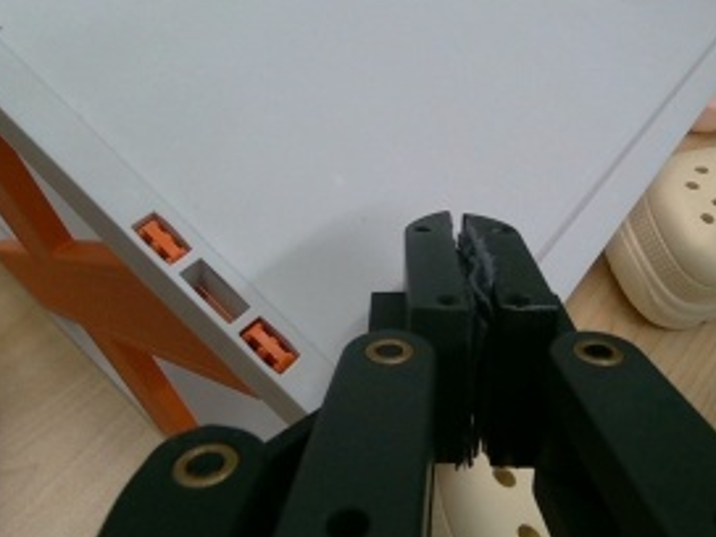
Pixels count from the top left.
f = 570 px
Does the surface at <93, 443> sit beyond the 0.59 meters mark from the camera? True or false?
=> false
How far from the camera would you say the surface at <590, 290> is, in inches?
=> It's roughly 13.3 inches from the lens.
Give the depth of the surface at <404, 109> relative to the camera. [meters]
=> The depth is 0.132 meters.
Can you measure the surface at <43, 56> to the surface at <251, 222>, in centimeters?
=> Roughly 5.3 centimeters in a straight line.
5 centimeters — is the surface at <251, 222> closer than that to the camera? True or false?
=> false
